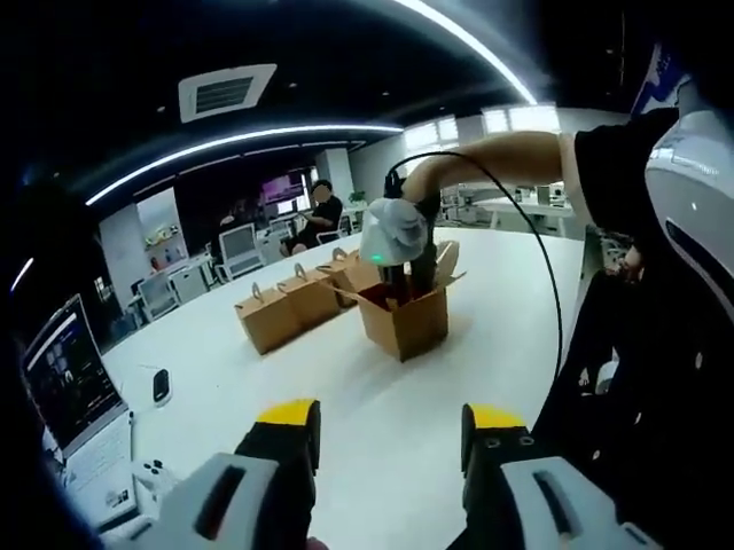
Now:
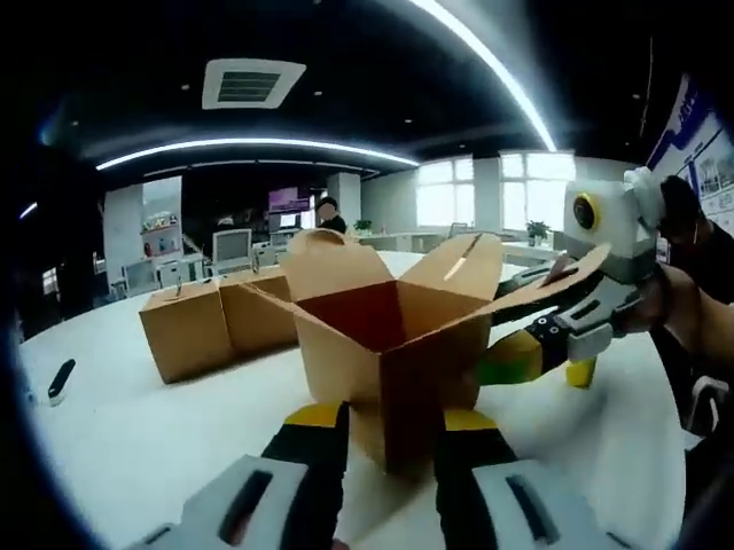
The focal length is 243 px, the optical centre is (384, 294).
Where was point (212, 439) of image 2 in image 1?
[307, 368]
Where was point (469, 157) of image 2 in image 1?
[451, 117]
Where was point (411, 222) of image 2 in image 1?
hidden
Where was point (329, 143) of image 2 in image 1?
[311, 126]
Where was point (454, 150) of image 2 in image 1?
[436, 112]
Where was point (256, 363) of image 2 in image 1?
[315, 330]
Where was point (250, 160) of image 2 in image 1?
[236, 156]
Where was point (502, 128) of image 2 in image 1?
[481, 88]
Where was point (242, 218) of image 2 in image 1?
[236, 209]
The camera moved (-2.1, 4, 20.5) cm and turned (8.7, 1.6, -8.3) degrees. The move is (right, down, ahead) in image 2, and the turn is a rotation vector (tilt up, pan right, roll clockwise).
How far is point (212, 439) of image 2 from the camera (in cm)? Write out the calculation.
Same point in image 1: (307, 368)
Lens distortion: too large to triangulate
Depth by eye ~ 11.9 cm
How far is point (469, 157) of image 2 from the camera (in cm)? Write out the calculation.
Same point in image 1: (451, 117)
Lens distortion: too large to triangulate
Depth by eye ~ 433.1 cm
